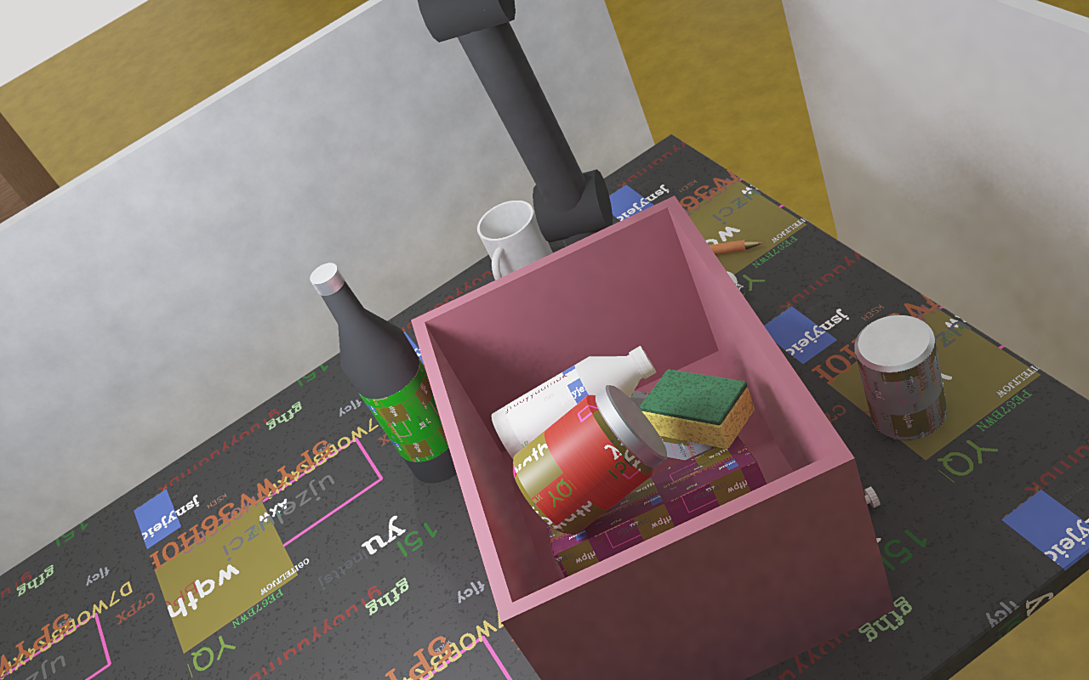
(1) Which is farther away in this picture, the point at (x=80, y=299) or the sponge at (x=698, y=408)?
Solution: The point at (x=80, y=299).
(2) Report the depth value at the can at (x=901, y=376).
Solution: 109 cm.
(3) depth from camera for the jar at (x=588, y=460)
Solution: 97 cm.
